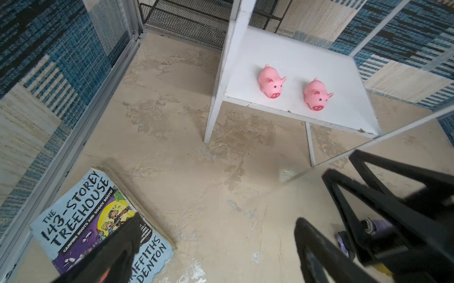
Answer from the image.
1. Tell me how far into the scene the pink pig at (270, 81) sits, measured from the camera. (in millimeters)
Around 236 mm.
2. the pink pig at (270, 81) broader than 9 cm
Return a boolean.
false
